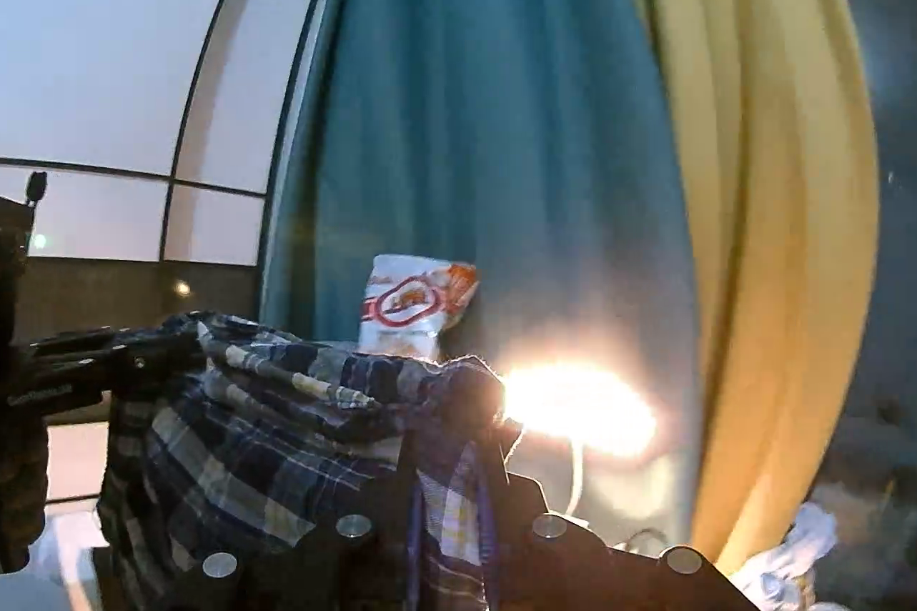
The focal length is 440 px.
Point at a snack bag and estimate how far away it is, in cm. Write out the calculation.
Location: (415, 297)
Endpoints: (364, 300), (462, 313)
Apparent size = √((462 − 364)² + (313 − 300)²) = 99 px
Real size ≈ 16.4 cm
Distance from the camera = focal length × real size ÷ apparent size = 440 × 16.4 ÷ 99 = 72.9 cm
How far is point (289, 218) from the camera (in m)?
0.713
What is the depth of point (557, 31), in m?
0.482
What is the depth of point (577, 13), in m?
0.445
